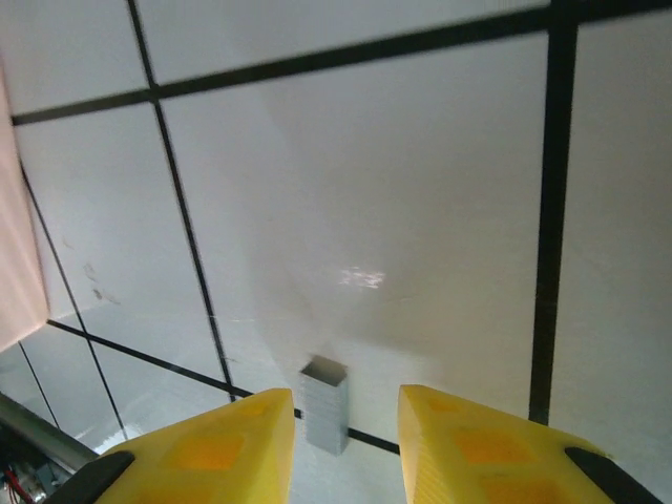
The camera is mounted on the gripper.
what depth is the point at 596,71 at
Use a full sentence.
Along the camera's viewing axis, the point at 596,71 is 6.2 cm out.
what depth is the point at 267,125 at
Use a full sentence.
Along the camera's viewing axis, the point at 267,125 is 9.8 cm out.
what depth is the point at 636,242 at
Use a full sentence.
Along the camera's viewing axis, the point at 636,242 is 6.7 cm out.
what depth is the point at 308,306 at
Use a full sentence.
Along the camera's viewing axis, the point at 308,306 is 11.3 cm out.
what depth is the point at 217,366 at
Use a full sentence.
Along the camera's viewing axis, the point at 217,366 is 14.9 cm out.
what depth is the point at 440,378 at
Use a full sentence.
Along the camera's viewing axis, the point at 440,378 is 9.8 cm out.
